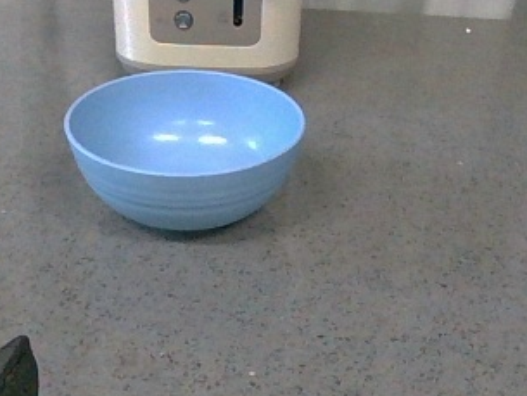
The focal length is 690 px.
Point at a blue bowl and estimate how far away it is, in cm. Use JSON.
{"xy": [182, 147], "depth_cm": 44.3}
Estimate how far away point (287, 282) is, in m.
0.353
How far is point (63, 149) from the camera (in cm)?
47.2
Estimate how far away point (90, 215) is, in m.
0.403
